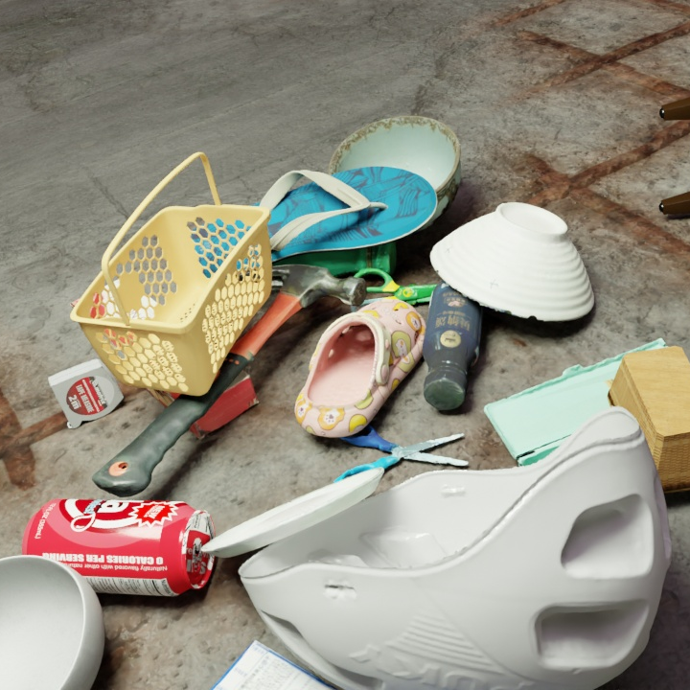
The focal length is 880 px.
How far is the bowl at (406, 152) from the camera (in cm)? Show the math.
Endpoints: (351, 134), (455, 196)
Physical size ≈ 14.6 cm
Size in the image = √((455 - 351)² + (196 - 134)²) = 121 px
Distance = focal length · physical size / size in the image = 880 · 14.6 / 121 = 106.2 cm
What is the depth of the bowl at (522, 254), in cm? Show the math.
Endpoints: (430, 260), (582, 260)
Physical size ≈ 15.7 cm
Size in the image = 582 - 430 = 152 px
Distance = focal length · physical size / size in the image = 880 · 15.7 / 152 = 90.9 cm
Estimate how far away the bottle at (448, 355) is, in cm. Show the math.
Endpoints: (457, 291), (440, 411)
Physical size ≈ 12.0 cm
Size in the image = √((457 - 440)² + (411 - 291)²) = 121 px
Distance = focal length · physical size / size in the image = 880 · 12.0 / 121 = 87.3 cm
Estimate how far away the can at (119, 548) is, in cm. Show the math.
Endpoints: (22, 553), (215, 558)
Physical size ≈ 15.8 cm
Size in the image = √((215 - 22)² + (558 - 553)²) = 193 px
Distance = focal length · physical size / size in the image = 880 · 15.8 / 193 = 72.0 cm
